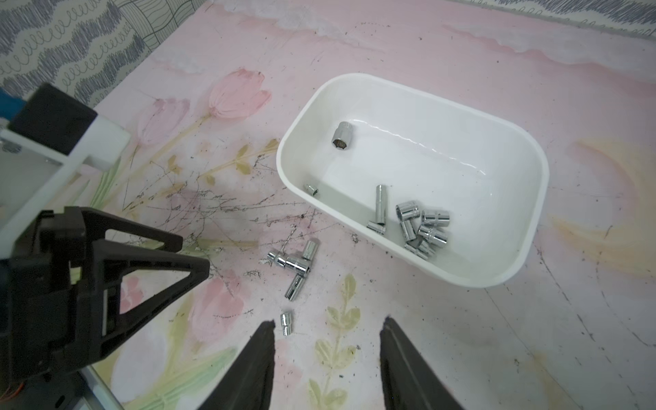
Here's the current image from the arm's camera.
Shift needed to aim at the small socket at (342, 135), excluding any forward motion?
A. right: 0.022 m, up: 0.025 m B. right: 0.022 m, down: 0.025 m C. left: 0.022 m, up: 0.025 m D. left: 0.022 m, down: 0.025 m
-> A.
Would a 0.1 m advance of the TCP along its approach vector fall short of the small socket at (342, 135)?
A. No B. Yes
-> B.
